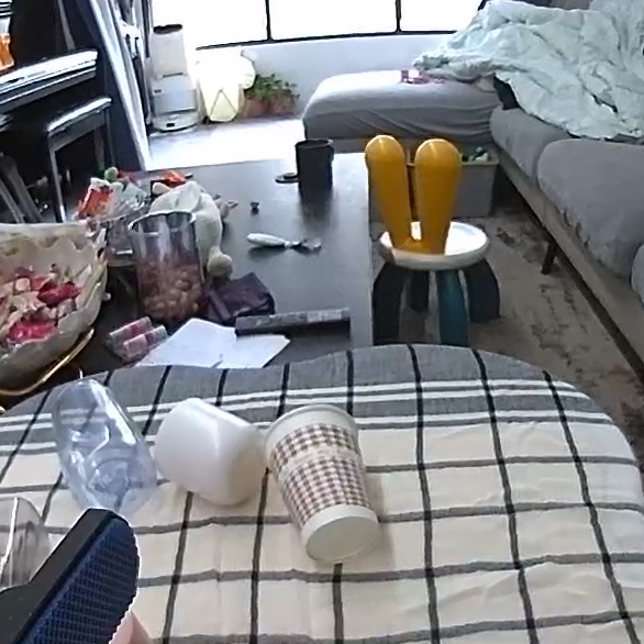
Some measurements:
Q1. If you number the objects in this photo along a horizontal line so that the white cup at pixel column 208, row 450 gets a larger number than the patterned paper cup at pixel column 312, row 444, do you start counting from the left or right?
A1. right

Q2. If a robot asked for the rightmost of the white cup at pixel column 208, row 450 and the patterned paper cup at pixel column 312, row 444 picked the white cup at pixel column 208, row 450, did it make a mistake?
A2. yes

